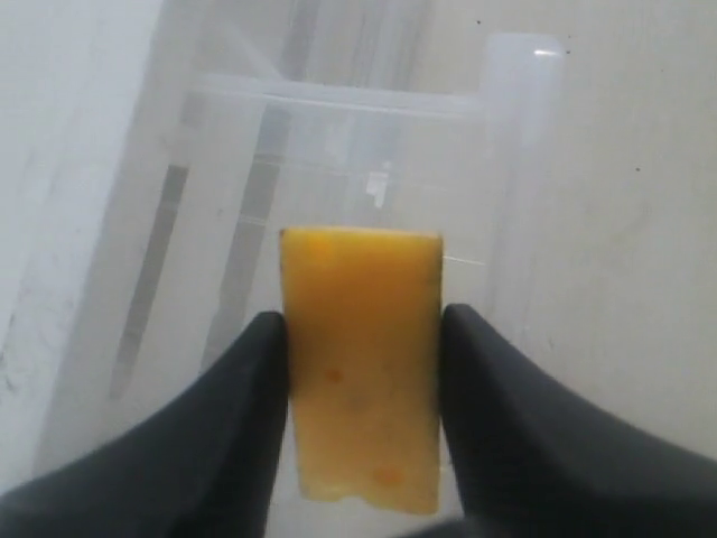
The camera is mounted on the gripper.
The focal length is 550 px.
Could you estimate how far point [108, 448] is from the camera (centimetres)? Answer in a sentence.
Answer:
The range from the camera to point [108, 448] is 7.2 cm.
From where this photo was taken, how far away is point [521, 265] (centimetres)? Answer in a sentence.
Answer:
Point [521, 265] has a depth from the camera of 33.7 cm.
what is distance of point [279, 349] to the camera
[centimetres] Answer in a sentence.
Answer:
Point [279, 349] has a depth from the camera of 11.7 cm.
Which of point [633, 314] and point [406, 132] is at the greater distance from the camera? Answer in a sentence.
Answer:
Checking point [633, 314] against point [406, 132], the farther from the camera turns out to be point [406, 132].
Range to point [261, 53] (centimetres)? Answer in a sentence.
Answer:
The photo places point [261, 53] at a depth of 23.3 cm.
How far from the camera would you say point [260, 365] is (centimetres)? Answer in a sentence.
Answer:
Along the camera's viewing axis, point [260, 365] is 10.1 cm out.
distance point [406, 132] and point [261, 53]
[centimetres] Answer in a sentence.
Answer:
In the real scene, point [406, 132] and point [261, 53] are separated by 16.8 cm, point to point.
